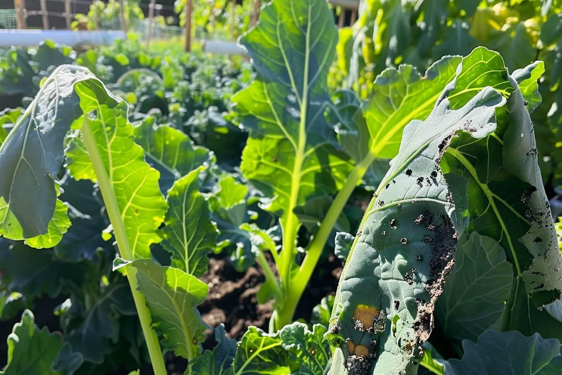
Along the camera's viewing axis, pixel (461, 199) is 17.3 inches out.
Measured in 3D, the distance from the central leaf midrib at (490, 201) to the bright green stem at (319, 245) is 10.0 inches.
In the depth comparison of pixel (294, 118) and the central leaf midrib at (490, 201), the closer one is the central leaf midrib at (490, 201).
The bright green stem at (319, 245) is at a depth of 27.5 inches.
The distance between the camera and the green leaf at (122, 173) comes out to 22.7 inches.
